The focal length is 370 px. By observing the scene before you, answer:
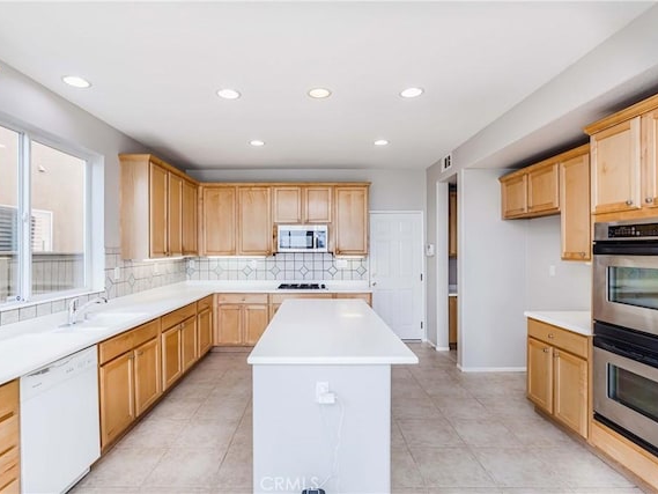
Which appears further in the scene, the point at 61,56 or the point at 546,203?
the point at 546,203

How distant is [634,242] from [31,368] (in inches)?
131

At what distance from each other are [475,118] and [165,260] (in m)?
3.97

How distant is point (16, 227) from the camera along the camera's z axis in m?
2.51

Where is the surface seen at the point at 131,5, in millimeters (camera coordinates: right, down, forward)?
(-925, -1129, 1680)

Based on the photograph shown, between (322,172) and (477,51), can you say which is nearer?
(477,51)

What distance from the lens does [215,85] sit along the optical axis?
2545 millimetres

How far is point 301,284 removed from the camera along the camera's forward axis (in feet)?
17.5

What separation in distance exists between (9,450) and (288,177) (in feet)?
14.2

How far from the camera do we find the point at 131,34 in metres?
1.91

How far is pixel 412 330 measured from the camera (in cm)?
562

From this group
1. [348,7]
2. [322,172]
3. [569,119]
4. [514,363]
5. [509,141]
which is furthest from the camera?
[322,172]

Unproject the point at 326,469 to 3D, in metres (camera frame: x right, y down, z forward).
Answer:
(-0.01, 1.16, 1.91)

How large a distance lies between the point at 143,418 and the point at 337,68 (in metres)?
3.12

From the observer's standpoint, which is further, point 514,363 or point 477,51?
point 514,363

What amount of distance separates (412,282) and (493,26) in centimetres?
410

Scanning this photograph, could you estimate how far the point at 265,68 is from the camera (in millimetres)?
2321

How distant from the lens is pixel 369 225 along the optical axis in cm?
542

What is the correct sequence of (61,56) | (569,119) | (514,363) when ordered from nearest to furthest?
(61,56), (569,119), (514,363)

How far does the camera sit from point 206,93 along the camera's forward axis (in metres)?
2.68

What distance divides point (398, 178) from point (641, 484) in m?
4.23

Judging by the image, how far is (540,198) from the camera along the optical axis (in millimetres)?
3453

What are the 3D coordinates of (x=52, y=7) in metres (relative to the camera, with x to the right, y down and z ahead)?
(-1.31, -1.13, 1.69)
